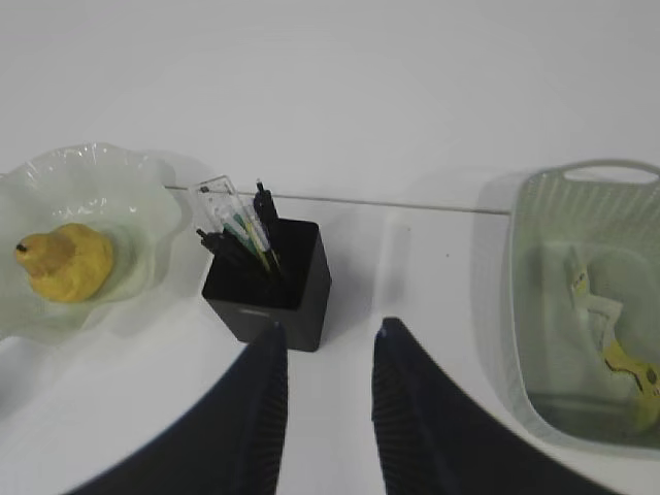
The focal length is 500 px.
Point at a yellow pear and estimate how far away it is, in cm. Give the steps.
Pixel: (67, 262)
Endpoints: (57, 229), (79, 300)
Span in pixels = √((79 - 57)² + (300 - 229)²) = 74 px
True span ≈ 6.7 cm
Distance = focal length × true span / span in pixels = 500 × 6.7 / 74 = 45.3 cm
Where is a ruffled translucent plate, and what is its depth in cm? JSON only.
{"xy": [101, 186], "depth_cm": 53.6}
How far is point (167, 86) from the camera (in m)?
0.636
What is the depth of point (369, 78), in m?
0.601
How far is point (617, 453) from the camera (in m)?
0.315
